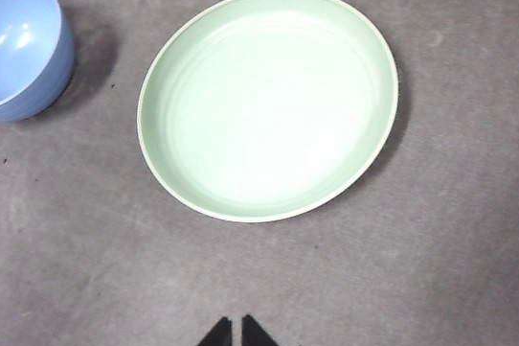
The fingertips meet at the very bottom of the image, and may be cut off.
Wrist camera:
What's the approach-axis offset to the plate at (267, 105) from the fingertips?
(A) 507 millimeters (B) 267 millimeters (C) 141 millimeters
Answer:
(B)
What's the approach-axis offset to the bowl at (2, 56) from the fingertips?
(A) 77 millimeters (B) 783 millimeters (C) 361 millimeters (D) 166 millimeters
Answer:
(C)
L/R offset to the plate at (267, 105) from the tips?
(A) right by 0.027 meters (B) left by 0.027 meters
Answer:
(A)
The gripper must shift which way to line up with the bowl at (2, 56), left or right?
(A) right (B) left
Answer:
(B)
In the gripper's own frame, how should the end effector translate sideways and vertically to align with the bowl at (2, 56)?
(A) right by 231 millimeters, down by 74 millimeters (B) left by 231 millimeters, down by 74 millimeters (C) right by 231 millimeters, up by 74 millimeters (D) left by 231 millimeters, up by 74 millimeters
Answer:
(D)
